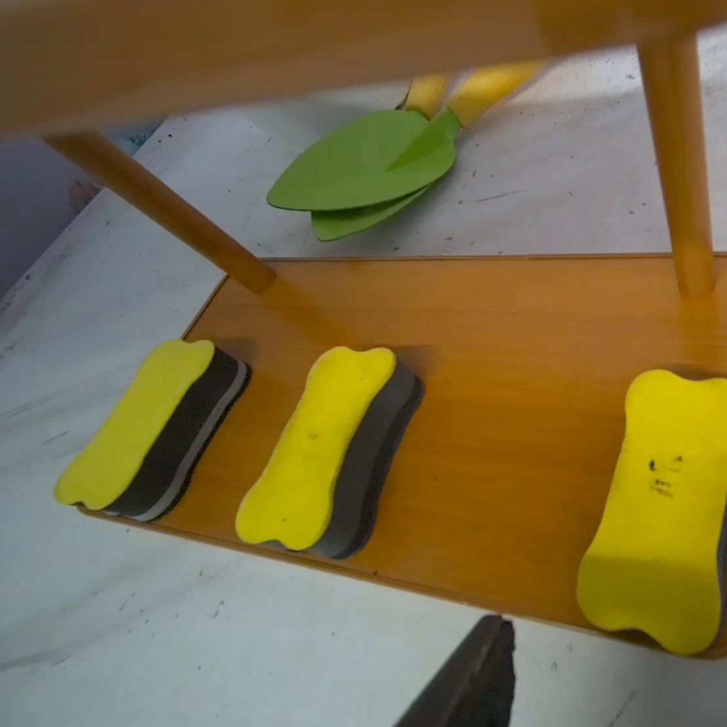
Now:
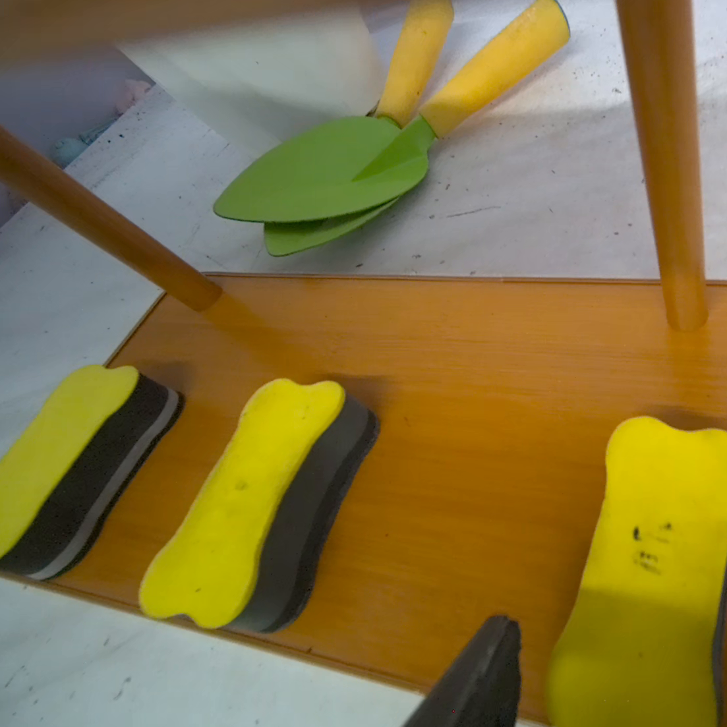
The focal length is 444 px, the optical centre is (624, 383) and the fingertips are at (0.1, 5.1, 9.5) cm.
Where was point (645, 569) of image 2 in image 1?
[660, 493]
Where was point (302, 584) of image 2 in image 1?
[366, 520]
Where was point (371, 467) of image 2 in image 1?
[419, 423]
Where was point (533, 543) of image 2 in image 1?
[563, 482]
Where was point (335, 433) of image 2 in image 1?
[389, 392]
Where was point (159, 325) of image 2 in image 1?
[223, 305]
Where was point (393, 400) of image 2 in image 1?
[435, 366]
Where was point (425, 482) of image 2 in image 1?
[466, 435]
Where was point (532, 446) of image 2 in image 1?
[560, 401]
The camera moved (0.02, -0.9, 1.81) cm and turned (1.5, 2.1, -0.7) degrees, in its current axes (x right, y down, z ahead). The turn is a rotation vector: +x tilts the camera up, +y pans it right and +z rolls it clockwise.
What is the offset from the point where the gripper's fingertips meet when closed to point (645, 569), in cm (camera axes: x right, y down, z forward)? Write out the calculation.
Match in image 1: (660, 493)
Lens distortion: small
With the camera's turn undone = (660, 493) rotated by (-1.5, -2.1, 0.7) degrees = (642, 505)
Disparity in y = 505 - 569 = -64 px
Pixels from centre = 505 - 383 = 122 px
Depth = (focal length * move down - pixels from centre * move ahead) / disparity = (444 * (-0.9) - 122 * 1.81) / (-64) = (-399.6 - 220.82) / (-64) = -620.42 / (-64) = 9.7 cm
Right of the camera ≈ 0.5 cm
Down from the camera ≈ 3.8 cm
Offset = (right, down, depth) - fingertips = (0.5, 3.8, 9.7) - (0.1, 5.1, 9.5) = (0.4, -1.3, 0.2) cm
Between the fingers? maybe
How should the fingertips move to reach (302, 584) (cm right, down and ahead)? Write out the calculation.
Match in image 1: (366, 520)
Lens distortion: small
With the camera's turn undone = (366, 520) rotated by (-1.5, -2.1, 0.7) degrees = (340, 533)
Disparity in y = 533 - 584 = -51 px
Pixels from centre = 533 - 383 = 150 px
Depth = (focal length * move down - pixels from centre * move ahead) / disparity = (444 * (-0.9) - 150 * 1.81) / (-51) = (-399.6 - 271.5) / (-51) = -671.1 / (-51) = 13.2 cm
Right of the camera ≈ -9.6 cm
Down from the camera ≈ 5.6 cm
Offset = (right, down, depth) - fingertips = (-9.6, 5.6, 13.2) - (0.1, 5.1, 9.5) = (-9.7, 0.5, 3.7) cm
Between the fingers? no
